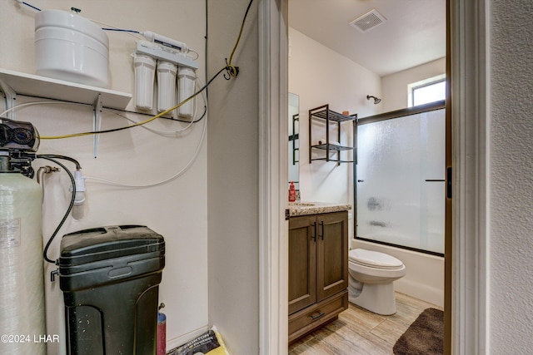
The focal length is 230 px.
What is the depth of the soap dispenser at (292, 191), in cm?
217.4
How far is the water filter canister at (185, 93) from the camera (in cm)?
147.8
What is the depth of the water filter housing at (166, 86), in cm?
140.4
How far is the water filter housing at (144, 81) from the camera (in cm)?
132.1
